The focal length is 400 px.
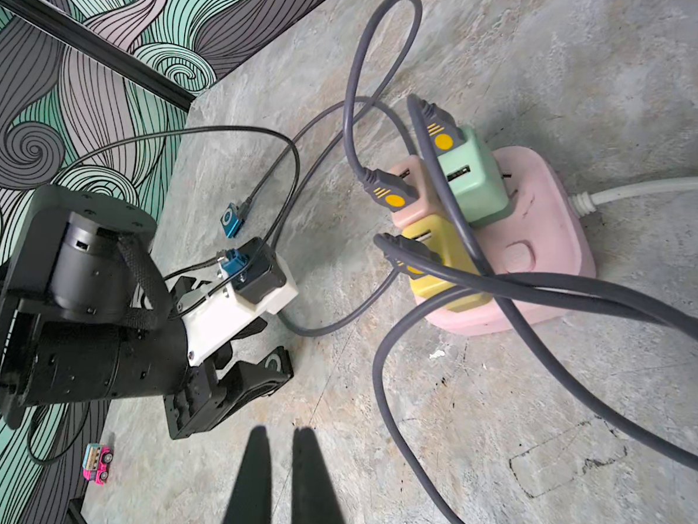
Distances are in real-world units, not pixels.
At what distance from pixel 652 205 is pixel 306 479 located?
9.53 inches

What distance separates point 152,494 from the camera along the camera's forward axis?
1.485 ft

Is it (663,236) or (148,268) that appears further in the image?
(663,236)

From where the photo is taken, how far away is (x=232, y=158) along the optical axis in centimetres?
57.1

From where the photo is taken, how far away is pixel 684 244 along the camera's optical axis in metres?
0.230

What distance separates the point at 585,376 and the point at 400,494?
5.11 inches

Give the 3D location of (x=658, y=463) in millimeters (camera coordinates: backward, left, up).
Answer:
(-216, -135, -83)

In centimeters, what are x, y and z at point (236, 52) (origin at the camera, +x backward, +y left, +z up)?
(-65.6, 20.0, 34.9)

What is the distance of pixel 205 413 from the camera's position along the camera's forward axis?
0.280 metres

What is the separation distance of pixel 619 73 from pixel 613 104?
0.065 ft

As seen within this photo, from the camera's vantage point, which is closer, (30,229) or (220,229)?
(30,229)

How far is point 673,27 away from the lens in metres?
0.258

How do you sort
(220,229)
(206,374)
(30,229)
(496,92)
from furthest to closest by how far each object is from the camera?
(220,229) > (496,92) > (206,374) > (30,229)

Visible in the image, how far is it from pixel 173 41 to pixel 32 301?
0.601 m

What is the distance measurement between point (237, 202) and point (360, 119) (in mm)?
207

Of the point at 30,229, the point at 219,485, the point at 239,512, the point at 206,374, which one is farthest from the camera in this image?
the point at 219,485

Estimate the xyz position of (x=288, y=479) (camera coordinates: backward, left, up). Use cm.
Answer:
(-33.7, 5.3, -16.5)

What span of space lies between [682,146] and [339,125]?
0.895ft

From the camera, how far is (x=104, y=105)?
2.145ft

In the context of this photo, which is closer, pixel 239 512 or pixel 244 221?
pixel 239 512

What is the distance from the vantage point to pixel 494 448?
256 millimetres

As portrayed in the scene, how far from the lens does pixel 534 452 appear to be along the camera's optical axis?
0.244 m

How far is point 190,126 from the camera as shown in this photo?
2.357 feet
